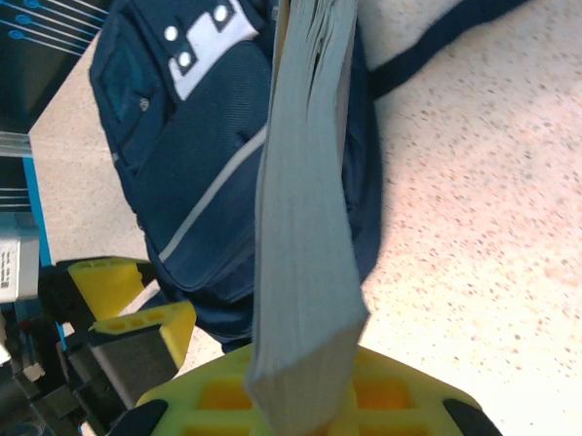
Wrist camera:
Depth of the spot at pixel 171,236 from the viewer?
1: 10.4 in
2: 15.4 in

2

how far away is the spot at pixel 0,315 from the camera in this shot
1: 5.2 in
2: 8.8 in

2

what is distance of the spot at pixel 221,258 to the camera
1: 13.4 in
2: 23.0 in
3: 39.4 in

1

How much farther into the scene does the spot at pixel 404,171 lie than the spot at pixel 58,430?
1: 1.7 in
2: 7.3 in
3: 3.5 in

3

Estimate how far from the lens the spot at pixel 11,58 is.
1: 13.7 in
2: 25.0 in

2

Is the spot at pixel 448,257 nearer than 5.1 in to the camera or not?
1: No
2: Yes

1

